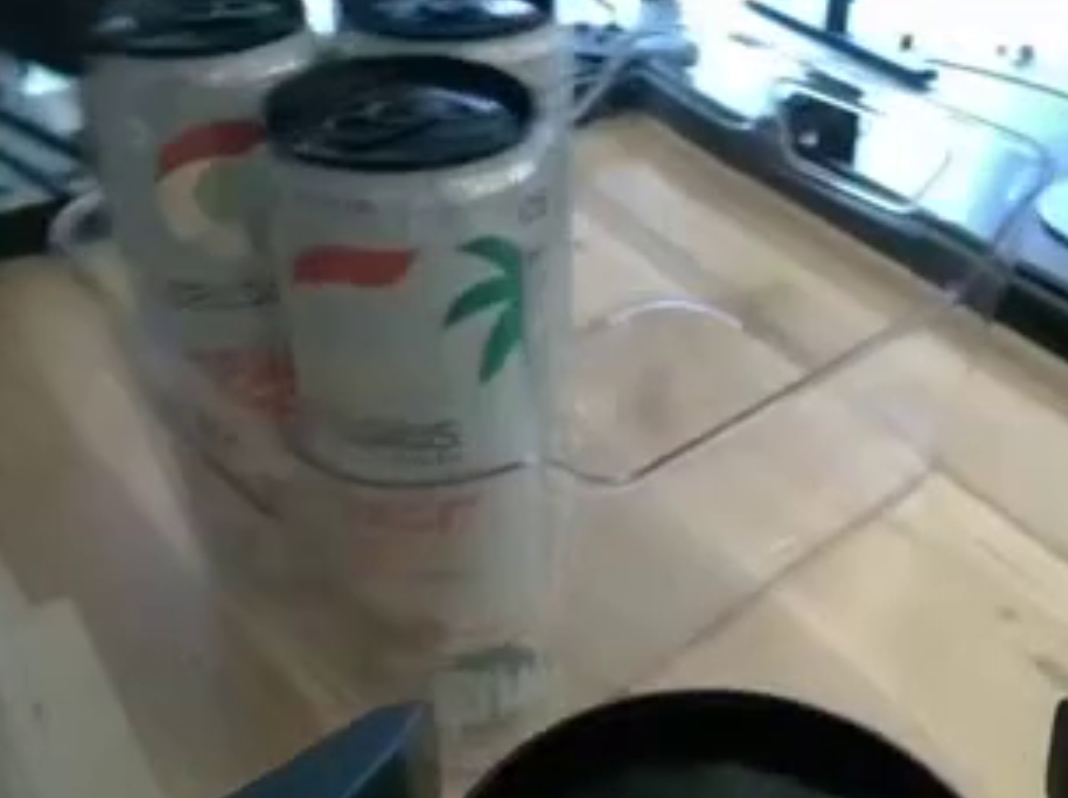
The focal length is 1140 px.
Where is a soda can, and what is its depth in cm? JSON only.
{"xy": [414, 236], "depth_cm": 20.5}
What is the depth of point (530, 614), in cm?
28.0
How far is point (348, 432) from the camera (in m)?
0.234
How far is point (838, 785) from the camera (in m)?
0.110
